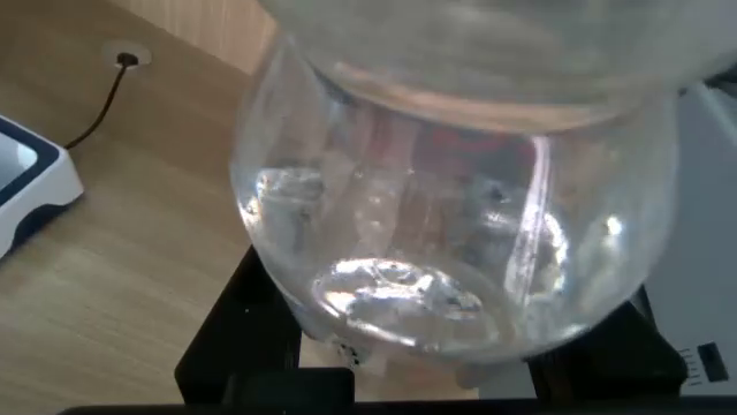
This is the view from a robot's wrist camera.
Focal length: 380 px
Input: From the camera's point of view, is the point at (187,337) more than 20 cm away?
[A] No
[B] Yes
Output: B
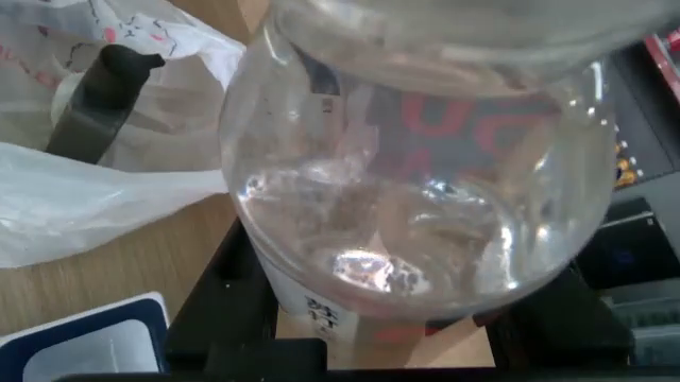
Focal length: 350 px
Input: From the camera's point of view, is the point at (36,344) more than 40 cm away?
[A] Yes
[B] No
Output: B
